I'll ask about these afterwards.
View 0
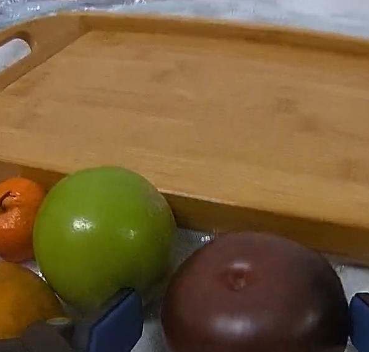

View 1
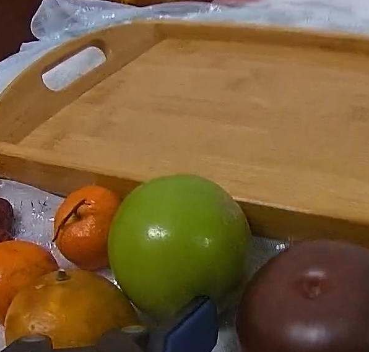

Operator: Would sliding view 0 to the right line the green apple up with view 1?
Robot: Yes
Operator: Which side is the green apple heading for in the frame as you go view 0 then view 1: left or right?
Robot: Right
